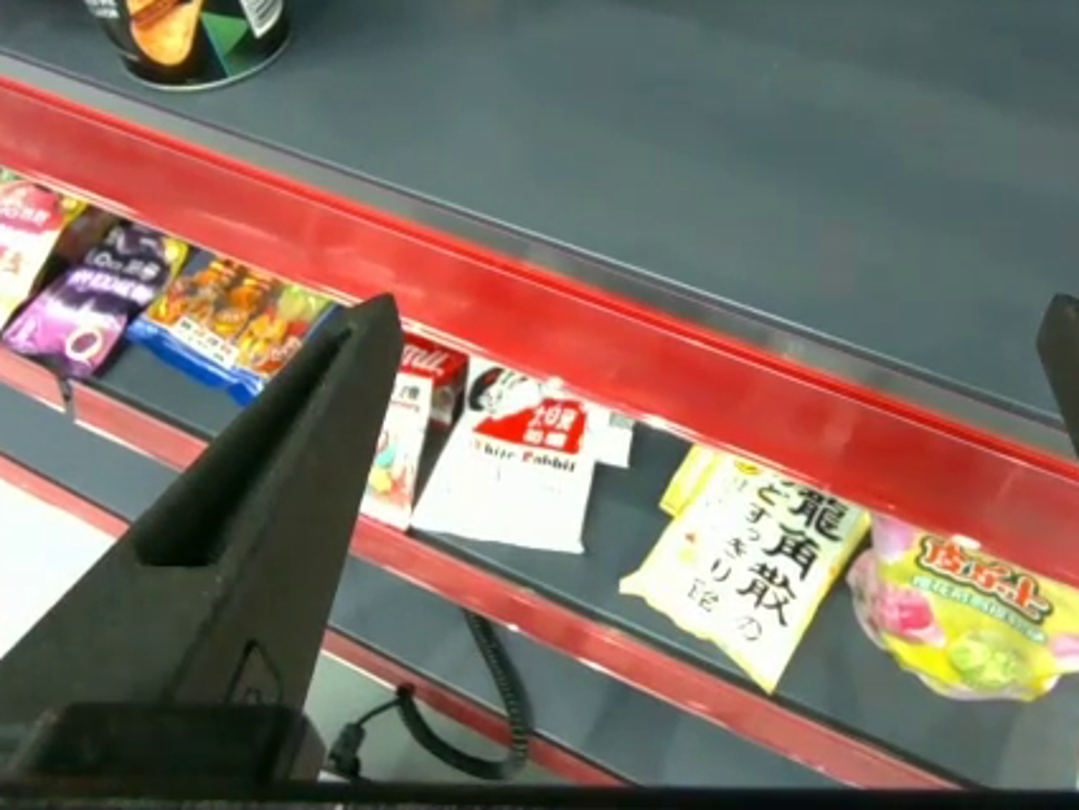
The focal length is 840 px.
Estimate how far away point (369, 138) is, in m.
0.302
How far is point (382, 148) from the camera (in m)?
0.298
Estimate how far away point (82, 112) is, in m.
0.324
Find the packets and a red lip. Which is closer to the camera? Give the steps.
Packets: at (529, 455), depth ≈ 65.8 cm
Red lip: at (656, 341), depth ≈ 26.4 cm
Compare the depths: 26.4 < 65.8
Closer to the camera: red lip
